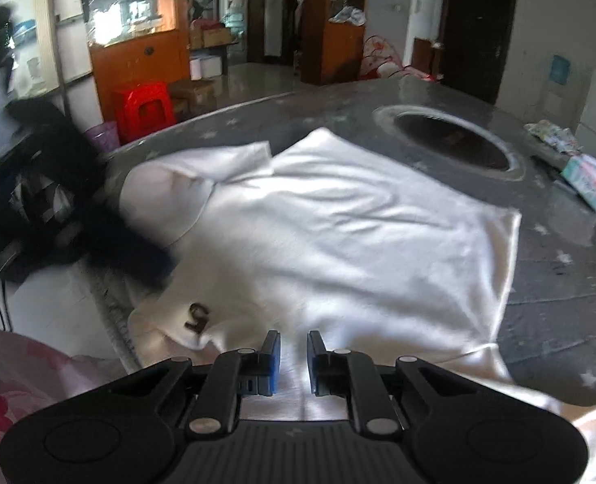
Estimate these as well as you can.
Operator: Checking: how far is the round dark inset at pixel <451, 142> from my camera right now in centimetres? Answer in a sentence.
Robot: Measured from the camera, the round dark inset at pixel <451, 142> is 47.2 cm away.
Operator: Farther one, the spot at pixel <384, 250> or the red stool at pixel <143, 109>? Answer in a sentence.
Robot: Seen from the camera, of the spot at pixel <384, 250> and the red stool at pixel <143, 109> the further one is the red stool at pixel <143, 109>.
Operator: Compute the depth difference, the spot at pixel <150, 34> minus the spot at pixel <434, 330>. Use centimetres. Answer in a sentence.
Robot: Along the optical axis, the spot at pixel <150, 34> is offset behind the spot at pixel <434, 330> by 133.4 cm.
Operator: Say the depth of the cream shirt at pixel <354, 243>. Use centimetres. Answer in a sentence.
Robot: The camera is separated from the cream shirt at pixel <354, 243> by 24.6 cm.
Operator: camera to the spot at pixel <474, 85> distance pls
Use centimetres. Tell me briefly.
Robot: The spot at pixel <474, 85> sits 334.2 cm from the camera.
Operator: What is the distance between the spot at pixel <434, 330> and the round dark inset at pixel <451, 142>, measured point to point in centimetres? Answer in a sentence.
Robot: A straight line from the spot at pixel <434, 330> to the round dark inset at pixel <451, 142> would be 42.1 cm long.
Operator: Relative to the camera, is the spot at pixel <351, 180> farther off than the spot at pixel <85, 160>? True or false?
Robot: true
